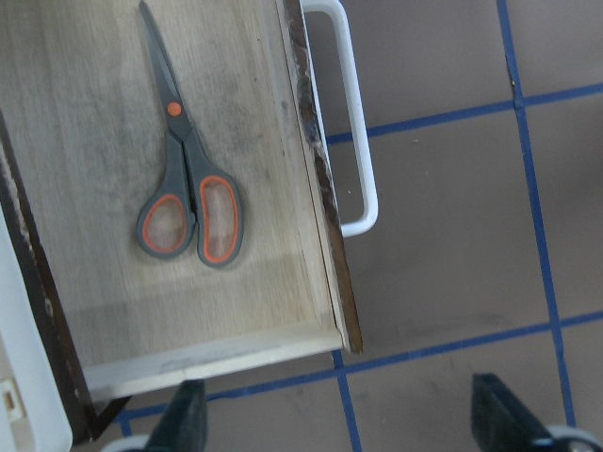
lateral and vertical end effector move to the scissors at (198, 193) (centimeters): 9.0 to the left, 6.6 up
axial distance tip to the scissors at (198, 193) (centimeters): 16.5
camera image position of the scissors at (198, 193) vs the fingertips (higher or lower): higher
